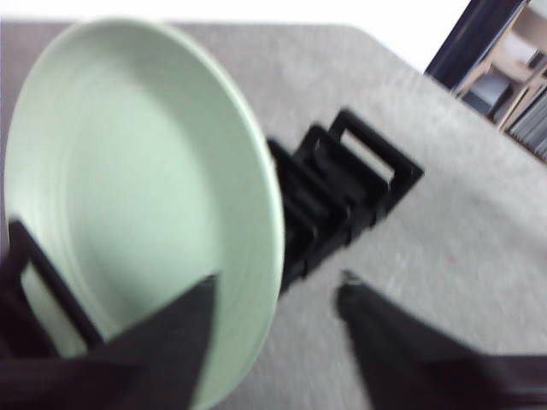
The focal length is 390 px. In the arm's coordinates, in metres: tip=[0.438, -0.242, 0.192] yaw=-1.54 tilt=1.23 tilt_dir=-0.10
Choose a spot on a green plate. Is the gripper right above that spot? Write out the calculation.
Green plate: at (139, 174)
Spot straight below the gripper: (250, 338)
Gap right in the picture ≈ -0.066 m
Gap up in the picture ≈ 0.093 m
Picture right, in the arm's axes = (cos(yaw), sin(yaw)) = (cos(-1.54), sin(-1.54)) = (0.031, -1.000)
Picture up, in the arm's axes = (-sin(yaw), cos(yaw)) = (1.000, 0.031)
Move = gap right * picture right + gap up * picture up = -0.066 * (0.031, -1.000) + 0.093 * (1.000, 0.031) = (0.091, 0.069) m
New position = tip + move = (0.438, -0.242) + (0.091, 0.069) = (0.529, -0.173) m
Distance to move = sqrt(0.091^2 + 0.069^2) = 0.114 m
Lined up (within 0.02 m)? 0.114 >= 0.02, so no
